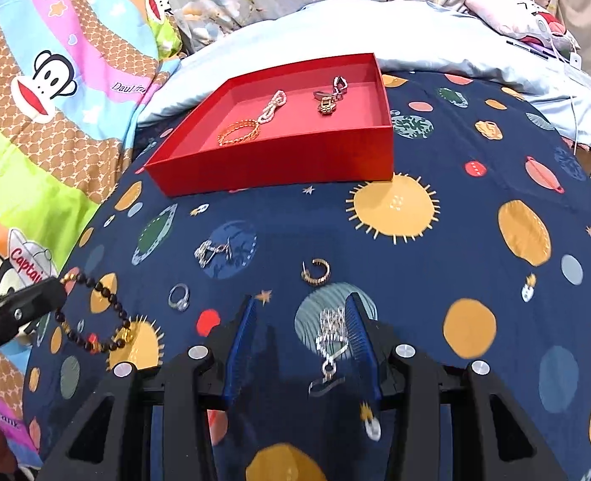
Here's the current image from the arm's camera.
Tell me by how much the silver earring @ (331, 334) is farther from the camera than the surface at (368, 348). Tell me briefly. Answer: About 6.2 cm.
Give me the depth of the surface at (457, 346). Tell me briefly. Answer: About 11.6 cm.
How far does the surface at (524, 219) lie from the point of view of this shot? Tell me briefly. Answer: It's 14.2 cm away.
